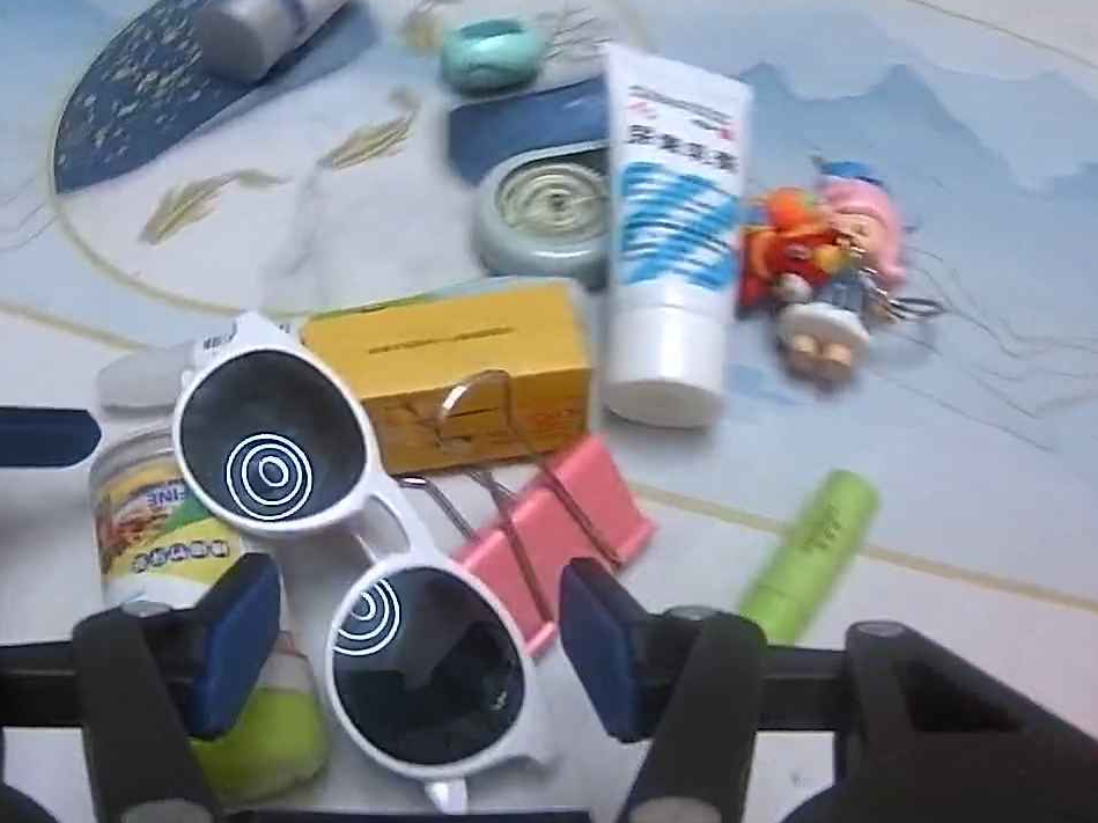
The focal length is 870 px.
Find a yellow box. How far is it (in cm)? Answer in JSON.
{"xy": [400, 359], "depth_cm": 21.0}
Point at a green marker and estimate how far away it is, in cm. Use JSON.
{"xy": [819, 546], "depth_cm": 19.1}
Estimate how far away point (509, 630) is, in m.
0.178
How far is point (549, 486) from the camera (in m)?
0.196
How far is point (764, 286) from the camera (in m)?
0.238
